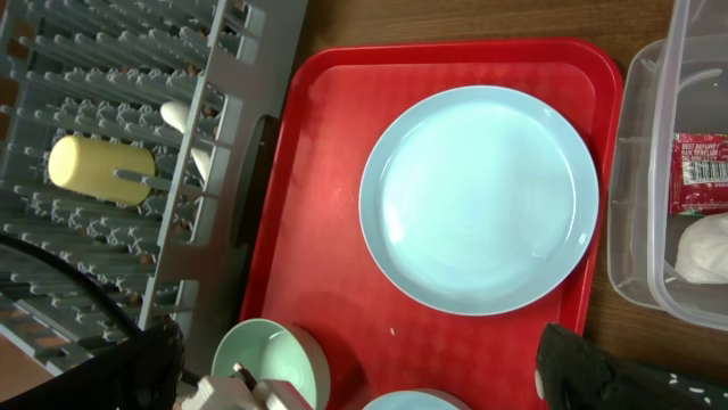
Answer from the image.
Tell me the sideways offset of the light-blue plate at pixel [479, 194] relative to the end effector. (Unit: millimetres) Digits only. Use signs: + is right.

+97

how much to nudge the hand left or right for the red tray at pixel [400, 346]
(Unit: millimetres) Digits only. Positive means right.

+34

My hand camera: how far up or down to the red tray at pixel [400, 346] from my aim in millimetres? Digits only. Count down as positive.

+174

